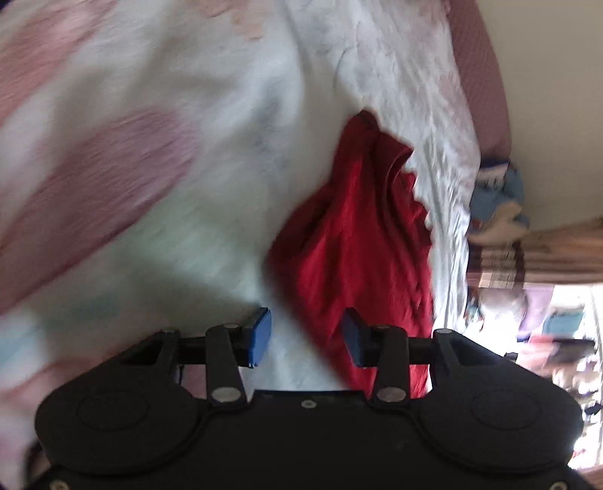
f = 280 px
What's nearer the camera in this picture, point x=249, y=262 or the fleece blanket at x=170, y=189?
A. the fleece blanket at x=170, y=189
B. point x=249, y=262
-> A.
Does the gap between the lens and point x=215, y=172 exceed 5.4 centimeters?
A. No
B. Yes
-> B.
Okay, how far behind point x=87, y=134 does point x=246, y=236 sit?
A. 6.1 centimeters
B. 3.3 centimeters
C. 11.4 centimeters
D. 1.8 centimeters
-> A.
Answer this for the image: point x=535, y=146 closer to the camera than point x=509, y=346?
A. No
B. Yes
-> B.
